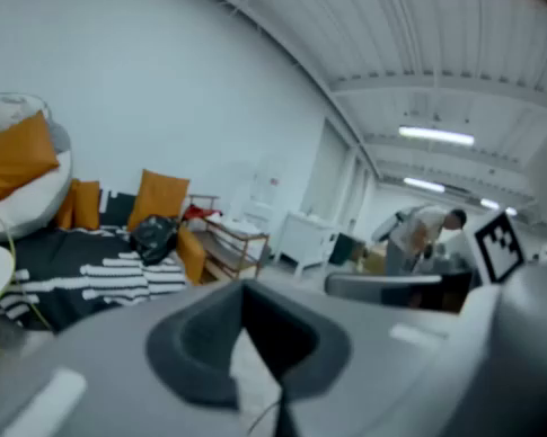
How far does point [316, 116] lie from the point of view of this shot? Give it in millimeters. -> Depth: 2344 mm.
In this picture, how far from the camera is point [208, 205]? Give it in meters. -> The depth is 1.461 m.
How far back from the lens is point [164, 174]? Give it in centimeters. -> I'd say 114.1 cm.
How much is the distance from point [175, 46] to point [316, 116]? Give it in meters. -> The distance is about 2.117 m.
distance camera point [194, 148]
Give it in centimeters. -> It's about 125.4 cm away.
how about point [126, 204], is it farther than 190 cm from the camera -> No
